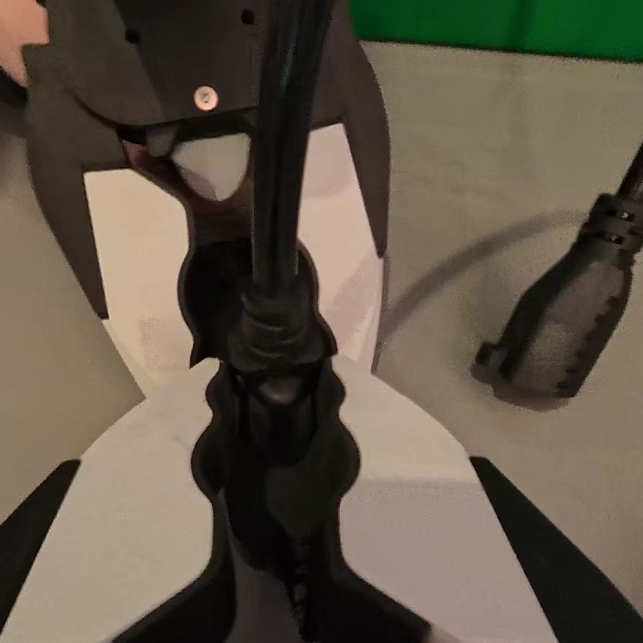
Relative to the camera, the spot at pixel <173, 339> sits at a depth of 15.4 cm.
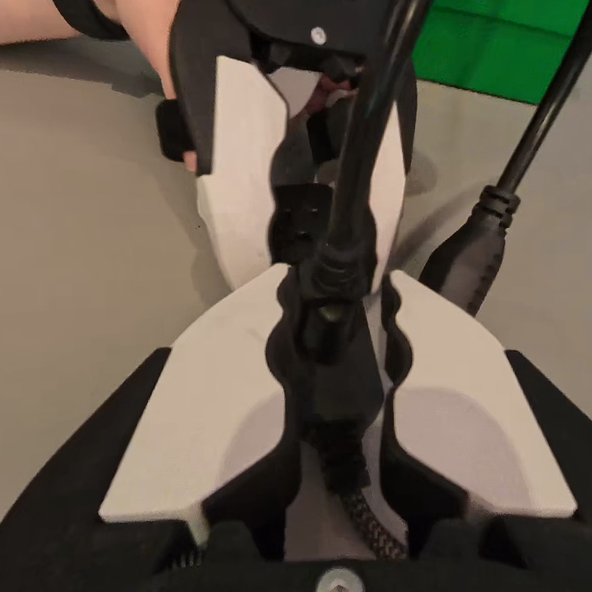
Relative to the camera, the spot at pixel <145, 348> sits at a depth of 19.4 cm.
